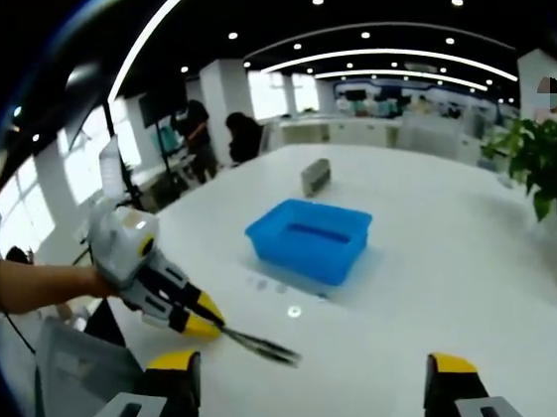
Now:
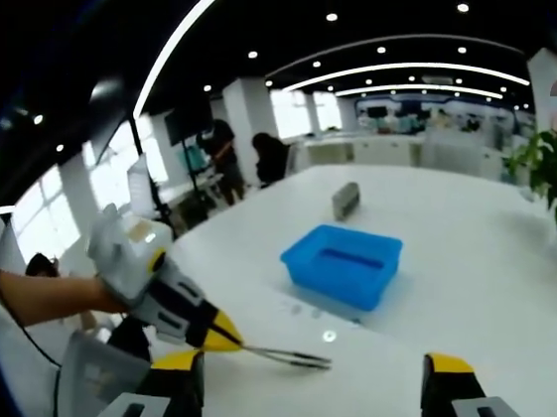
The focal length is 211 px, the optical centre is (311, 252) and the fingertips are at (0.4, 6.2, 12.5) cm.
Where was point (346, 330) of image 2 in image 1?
[312, 305]
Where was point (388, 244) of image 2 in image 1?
[357, 218]
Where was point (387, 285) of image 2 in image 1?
[356, 260]
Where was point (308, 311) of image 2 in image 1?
[273, 286]
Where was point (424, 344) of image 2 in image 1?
[397, 322]
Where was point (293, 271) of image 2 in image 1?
[258, 245]
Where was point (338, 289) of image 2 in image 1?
[303, 263]
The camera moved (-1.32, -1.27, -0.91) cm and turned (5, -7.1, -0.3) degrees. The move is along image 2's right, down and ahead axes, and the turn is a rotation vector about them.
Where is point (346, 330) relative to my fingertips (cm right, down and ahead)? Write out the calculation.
Match in image 1: (312, 305)
Lens distortion: small
With the camera's turn undone = (312, 305) rotated by (-5, 7.1, 0.3) degrees = (338, 326)
Shift in x = 338 − 346 = -8 px, too small to triangulate
Depth ≈ 26.8 cm
Right of the camera ≈ 4.7 cm
Down from the camera ≈ 10.4 cm
Offset = (right, down, depth) − fingertips = (4.7, 10.4, 26.8) − (0.4, 6.2, 12.5) = (4.3, 4.2, 14.3) cm
Between the fingers? no
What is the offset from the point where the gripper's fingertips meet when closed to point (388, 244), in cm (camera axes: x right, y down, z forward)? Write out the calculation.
Match in image 1: (357, 218)
Lens distortion: small
With the camera's turn undone = (357, 218) rotated by (-5, 7.1, 0.3) degrees = (385, 236)
Shift in y = 236 − 244 = -8 px, too small to triangulate
Depth ≈ 33.5 cm
Right of the camera ≈ 12.9 cm
Down from the camera ≈ -1.3 cm
Offset = (right, down, depth) − fingertips = (12.9, -1.3, 33.5) − (0.4, 6.2, 12.5) = (12.5, -7.5, 21.0) cm
Between the fingers? no
